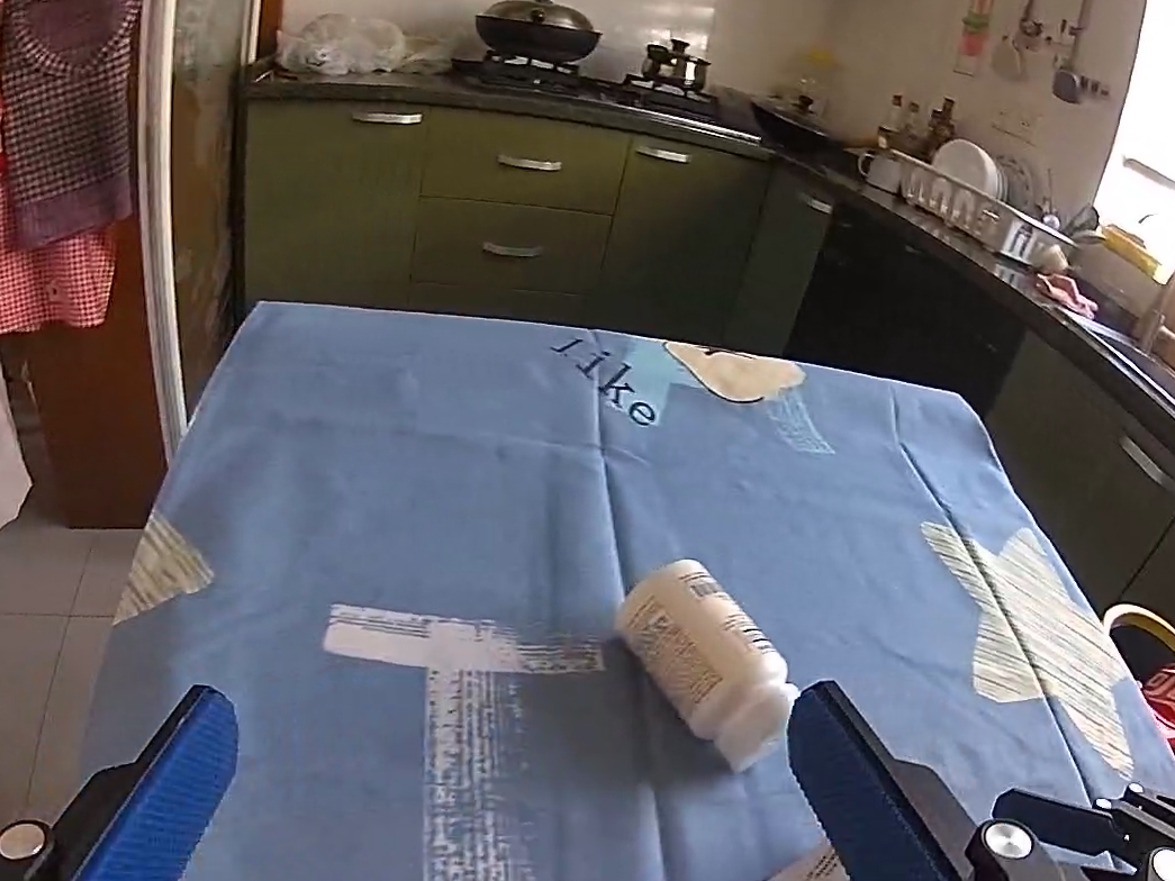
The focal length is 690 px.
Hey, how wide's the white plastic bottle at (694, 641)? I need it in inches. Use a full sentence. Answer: For the white plastic bottle at (694, 641), the width is 1.7 inches.
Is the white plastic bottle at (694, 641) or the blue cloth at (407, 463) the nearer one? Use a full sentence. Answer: Comparing how far the white plastic bottle at (694, 641) and the blue cloth at (407, 463) are from the camera, the nearer is the white plastic bottle.
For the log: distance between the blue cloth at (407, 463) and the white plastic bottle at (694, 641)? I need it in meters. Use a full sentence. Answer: The Euclidean distance from the blue cloth at (407, 463) to the white plastic bottle at (694, 641) measures 0.188 meters.
